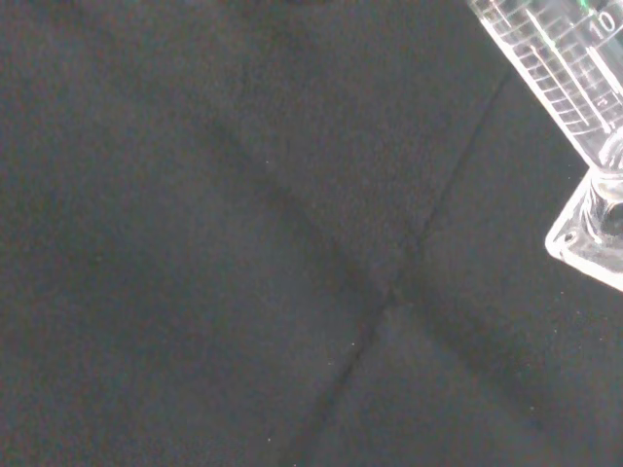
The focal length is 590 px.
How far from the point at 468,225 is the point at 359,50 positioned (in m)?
0.12

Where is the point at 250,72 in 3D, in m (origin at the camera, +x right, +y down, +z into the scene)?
(-0.029, -0.075, 0.275)

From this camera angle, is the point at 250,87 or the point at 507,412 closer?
the point at 250,87

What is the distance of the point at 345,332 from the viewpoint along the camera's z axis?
0.28 meters

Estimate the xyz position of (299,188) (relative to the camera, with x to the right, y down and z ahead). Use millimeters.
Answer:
(-7, -22, 279)

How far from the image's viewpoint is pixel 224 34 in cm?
27.1

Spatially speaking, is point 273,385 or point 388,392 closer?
point 273,385

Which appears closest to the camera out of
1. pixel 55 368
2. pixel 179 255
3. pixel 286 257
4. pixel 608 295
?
pixel 55 368

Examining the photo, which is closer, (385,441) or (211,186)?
(211,186)

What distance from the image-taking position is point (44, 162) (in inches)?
8.50

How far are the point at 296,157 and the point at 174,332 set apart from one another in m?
0.10

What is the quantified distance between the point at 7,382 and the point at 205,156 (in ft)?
0.37

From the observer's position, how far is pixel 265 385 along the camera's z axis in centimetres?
25.1

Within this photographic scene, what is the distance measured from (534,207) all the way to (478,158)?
0.186 feet

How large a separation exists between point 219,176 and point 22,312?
0.09 m

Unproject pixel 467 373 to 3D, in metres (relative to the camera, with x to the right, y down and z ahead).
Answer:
(0.083, 0.075, 0.322)

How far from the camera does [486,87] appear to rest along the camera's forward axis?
377mm

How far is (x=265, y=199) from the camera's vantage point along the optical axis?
26.7 centimetres

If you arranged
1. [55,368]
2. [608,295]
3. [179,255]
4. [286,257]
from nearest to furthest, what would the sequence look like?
[55,368] → [179,255] → [286,257] → [608,295]

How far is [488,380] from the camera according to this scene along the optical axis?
330mm

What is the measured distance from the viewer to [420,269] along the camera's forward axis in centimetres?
31.5

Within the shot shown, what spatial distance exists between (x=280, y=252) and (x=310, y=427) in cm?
7.8

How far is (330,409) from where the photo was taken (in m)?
0.27
